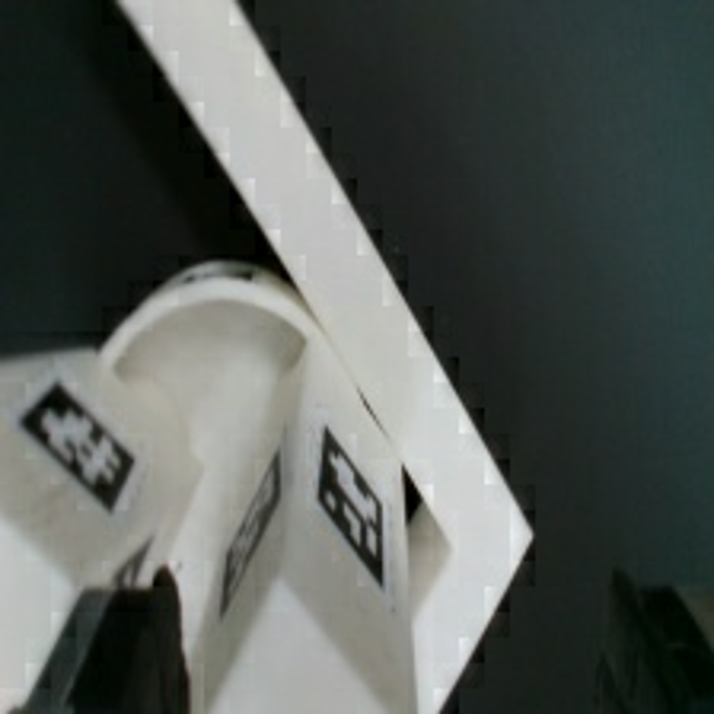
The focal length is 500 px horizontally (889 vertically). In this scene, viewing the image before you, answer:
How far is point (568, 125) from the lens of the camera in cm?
18.3

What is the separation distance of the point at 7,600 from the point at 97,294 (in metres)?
0.093

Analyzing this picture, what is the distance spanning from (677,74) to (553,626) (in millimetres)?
129

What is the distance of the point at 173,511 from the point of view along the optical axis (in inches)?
5.19

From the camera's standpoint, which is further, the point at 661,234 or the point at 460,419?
the point at 661,234

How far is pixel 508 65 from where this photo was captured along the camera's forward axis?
0.177m

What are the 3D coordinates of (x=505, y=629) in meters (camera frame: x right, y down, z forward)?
(0.058, 0.063, 0.204)

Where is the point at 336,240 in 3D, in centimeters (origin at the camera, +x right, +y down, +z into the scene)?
(-0.7, -1.8, 14.4)

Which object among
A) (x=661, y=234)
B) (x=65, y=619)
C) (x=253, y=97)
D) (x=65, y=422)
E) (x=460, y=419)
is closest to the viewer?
(x=65, y=619)

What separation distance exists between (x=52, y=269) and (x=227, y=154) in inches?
2.69

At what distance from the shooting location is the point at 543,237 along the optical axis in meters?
0.187

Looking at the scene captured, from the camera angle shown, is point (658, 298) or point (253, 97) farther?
point (658, 298)

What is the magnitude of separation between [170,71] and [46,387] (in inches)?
2.11

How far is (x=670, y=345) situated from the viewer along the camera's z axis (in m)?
0.201

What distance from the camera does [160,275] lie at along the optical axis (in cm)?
16.6

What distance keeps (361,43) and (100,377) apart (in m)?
0.099

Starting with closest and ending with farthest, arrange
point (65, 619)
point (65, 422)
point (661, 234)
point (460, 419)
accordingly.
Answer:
point (65, 619) < point (65, 422) < point (460, 419) < point (661, 234)

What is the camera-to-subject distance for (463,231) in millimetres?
181

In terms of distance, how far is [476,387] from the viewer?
0.621ft

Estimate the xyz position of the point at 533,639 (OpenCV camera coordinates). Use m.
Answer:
(0.070, 0.066, 0.207)

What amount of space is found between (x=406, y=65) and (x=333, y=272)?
0.178 feet

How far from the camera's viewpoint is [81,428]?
113mm

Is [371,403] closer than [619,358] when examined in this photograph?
Yes
